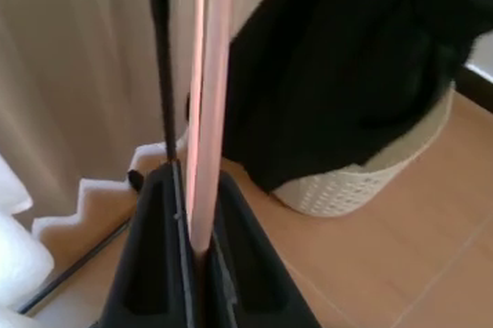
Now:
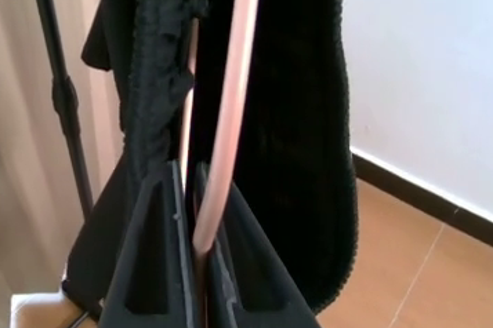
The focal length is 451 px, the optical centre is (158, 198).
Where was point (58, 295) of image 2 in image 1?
[124, 184]
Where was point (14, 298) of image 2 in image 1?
[82, 182]
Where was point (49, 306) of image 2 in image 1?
[115, 194]
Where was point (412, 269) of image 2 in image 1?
out of view
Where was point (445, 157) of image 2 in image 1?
out of view
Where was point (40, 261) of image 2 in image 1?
[109, 148]
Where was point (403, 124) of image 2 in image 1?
out of view
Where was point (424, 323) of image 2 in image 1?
out of view
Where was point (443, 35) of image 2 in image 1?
out of view
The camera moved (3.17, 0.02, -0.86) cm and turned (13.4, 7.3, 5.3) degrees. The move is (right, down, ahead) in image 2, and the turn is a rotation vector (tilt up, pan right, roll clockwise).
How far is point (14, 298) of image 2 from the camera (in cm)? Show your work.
Same point in image 1: (82, 182)
Lens distortion: small
Without the rotation = (82, 182) rotated by (-13.4, -7.3, -5.3) degrees = (23, 300)
Parallax in x = 23 − 14 = 9 px, too small to triangulate
Depth ≈ 125.8 cm
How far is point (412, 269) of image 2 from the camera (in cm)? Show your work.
Same point in image 1: out of view, so can't triangulate
Depth ≈ 133.3 cm
